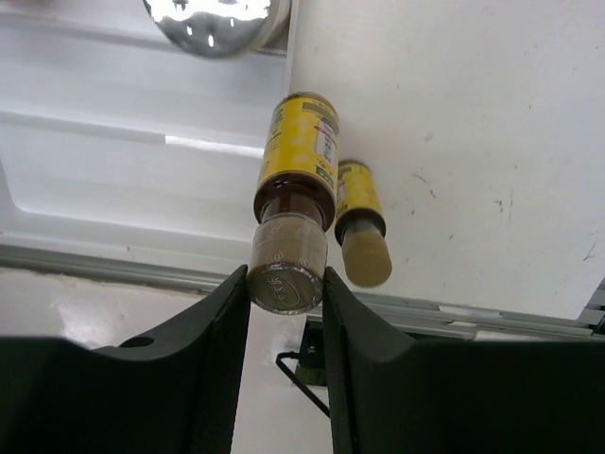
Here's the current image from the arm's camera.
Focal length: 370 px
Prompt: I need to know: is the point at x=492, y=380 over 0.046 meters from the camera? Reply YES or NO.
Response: NO

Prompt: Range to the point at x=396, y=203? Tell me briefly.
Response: Roughly 0.363 meters from the viewpoint.

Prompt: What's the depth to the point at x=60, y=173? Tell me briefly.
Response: Close to 0.352 meters.

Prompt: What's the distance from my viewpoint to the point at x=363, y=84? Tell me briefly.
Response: Roughly 0.312 meters from the viewpoint.

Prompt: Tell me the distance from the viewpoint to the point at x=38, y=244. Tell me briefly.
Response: Roughly 0.398 meters.

